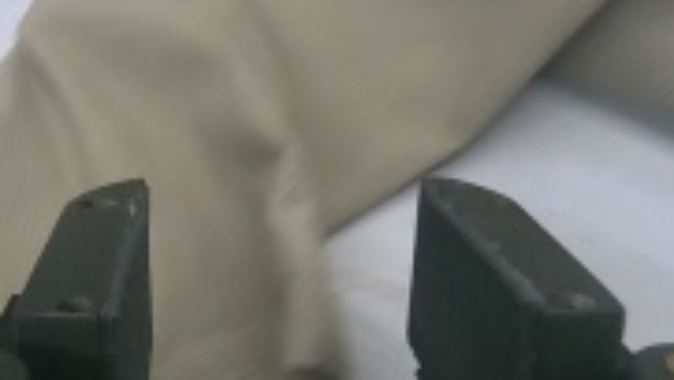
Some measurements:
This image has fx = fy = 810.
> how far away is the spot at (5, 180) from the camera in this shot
14.8cm or so.
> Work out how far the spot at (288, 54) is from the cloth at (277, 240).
About 4.0cm, straight-line.
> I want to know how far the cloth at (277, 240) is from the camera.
13.6cm, roughly.
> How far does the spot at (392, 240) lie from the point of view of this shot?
The spot at (392, 240) sits about 13.8cm away.
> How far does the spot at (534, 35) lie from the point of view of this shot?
That's 14.9cm.
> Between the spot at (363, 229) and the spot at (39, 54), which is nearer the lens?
Pretty sure it's the spot at (363, 229).
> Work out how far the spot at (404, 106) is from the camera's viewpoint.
It's roughly 15.0cm from the lens.
